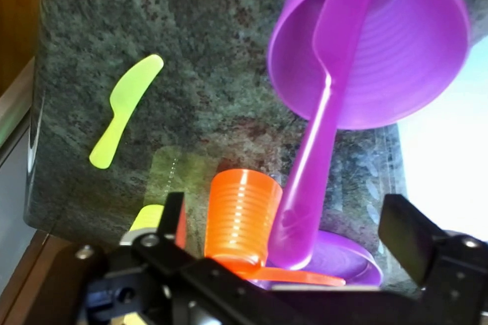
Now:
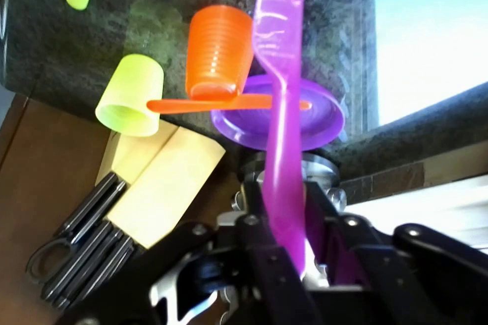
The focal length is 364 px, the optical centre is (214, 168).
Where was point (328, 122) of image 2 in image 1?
[363, 276]
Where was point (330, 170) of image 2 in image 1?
hidden
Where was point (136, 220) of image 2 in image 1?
out of view
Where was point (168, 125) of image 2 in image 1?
hidden
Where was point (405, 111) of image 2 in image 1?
hidden
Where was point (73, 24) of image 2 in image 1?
[95, 178]
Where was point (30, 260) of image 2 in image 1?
out of view
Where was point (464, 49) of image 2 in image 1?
out of view
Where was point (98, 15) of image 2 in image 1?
[120, 172]
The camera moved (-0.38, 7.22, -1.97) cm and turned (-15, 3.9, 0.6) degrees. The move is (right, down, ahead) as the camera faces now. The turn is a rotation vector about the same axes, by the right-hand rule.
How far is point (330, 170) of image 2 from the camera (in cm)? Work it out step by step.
Match in image 1: hidden, so can't triangulate
Depth ≈ 64.4 cm
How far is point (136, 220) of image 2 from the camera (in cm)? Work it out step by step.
Match in image 1: out of view, so can't triangulate
Depth ≈ 52.8 cm
